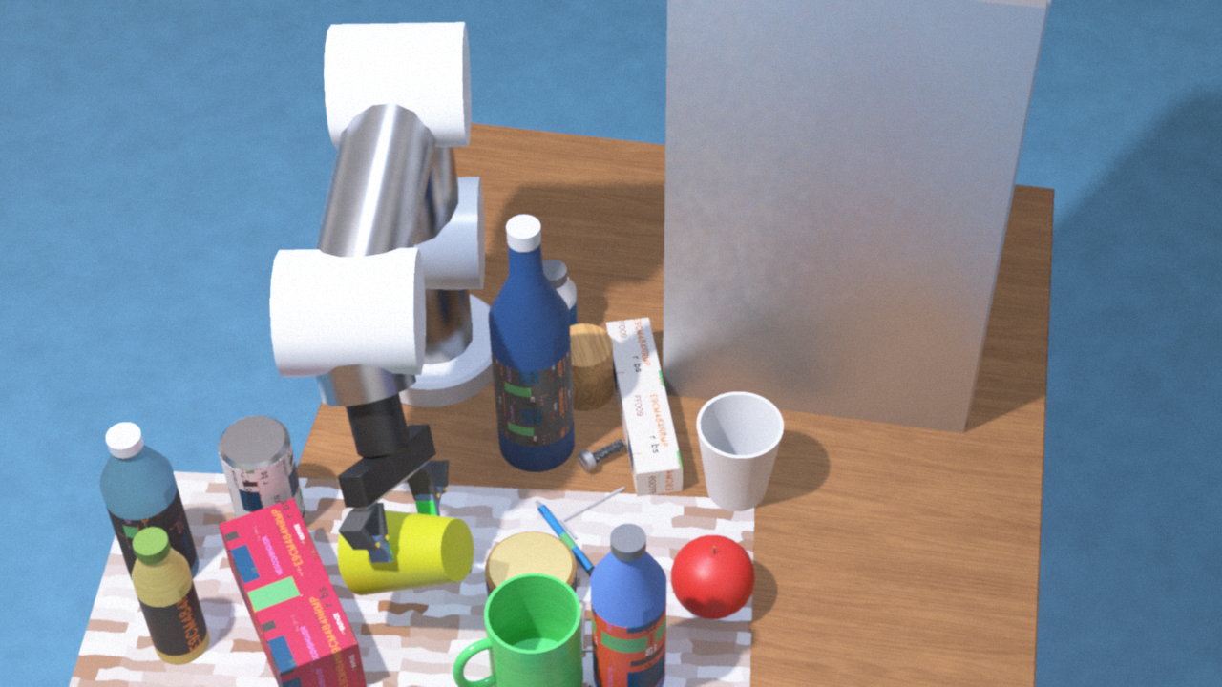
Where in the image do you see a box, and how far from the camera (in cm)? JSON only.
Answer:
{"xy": [291, 599], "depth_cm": 170.2}

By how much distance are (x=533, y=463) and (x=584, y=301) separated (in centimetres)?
23.8

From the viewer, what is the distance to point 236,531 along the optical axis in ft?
5.754

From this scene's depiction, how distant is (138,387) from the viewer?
296.0cm

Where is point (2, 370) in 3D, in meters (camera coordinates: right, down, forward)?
(-0.952, 0.043, 2.987)

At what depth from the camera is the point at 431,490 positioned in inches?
67.60

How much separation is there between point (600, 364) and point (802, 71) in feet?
1.360

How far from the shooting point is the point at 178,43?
139.08 inches

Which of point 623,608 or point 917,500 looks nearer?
point 623,608

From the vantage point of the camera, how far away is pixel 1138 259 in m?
3.124

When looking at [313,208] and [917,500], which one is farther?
[313,208]

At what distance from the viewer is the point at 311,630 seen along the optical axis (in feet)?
5.512

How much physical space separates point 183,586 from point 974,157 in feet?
2.571

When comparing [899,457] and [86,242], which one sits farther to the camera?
[86,242]

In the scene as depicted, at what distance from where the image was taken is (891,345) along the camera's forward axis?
184.2 centimetres

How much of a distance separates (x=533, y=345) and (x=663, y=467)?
0.192 metres

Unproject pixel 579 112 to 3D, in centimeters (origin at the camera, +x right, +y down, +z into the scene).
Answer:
(-5.7, -41.1, 338.8)

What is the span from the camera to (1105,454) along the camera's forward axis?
284.8cm
